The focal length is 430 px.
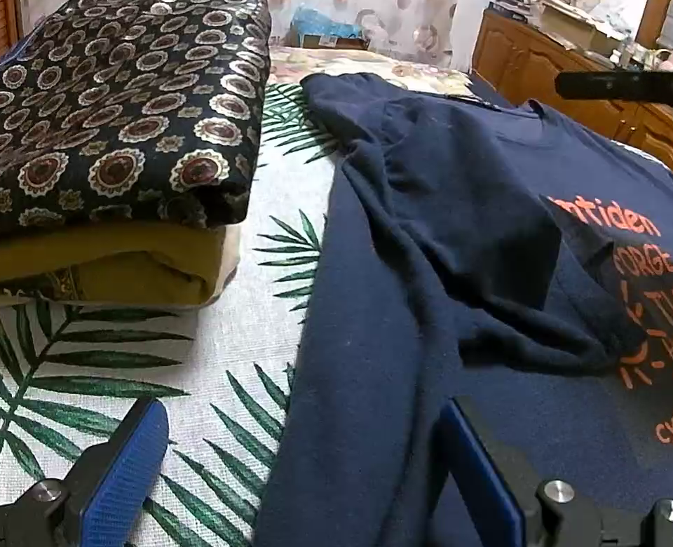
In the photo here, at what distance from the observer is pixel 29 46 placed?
188 mm

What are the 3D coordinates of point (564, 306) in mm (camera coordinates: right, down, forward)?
(109, 15, 186)

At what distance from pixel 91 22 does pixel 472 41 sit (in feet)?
7.386

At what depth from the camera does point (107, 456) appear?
7.8 centimetres

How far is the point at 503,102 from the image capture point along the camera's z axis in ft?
4.244

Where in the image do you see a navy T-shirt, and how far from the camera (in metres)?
(559, 431), 0.136 metres

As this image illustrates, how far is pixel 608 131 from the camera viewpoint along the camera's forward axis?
1.338 metres

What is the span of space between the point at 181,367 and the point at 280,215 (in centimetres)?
9.1

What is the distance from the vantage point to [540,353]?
0.159 meters

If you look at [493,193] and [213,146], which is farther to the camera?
[493,193]

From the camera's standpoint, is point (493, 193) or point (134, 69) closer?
point (134, 69)

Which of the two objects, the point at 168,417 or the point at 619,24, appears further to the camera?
the point at 619,24

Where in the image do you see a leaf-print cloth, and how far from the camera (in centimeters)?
[146,357], 13.3 centimeters

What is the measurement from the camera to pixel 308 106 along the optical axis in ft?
0.939

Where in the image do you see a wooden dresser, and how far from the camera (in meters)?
[545,62], 1.580 meters

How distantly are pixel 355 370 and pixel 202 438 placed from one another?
2.04 inches

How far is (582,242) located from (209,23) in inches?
9.37

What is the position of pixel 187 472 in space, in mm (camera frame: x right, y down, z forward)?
(-42, 56, 109)

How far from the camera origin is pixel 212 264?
0.132 metres

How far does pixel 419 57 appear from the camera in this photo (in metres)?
1.950
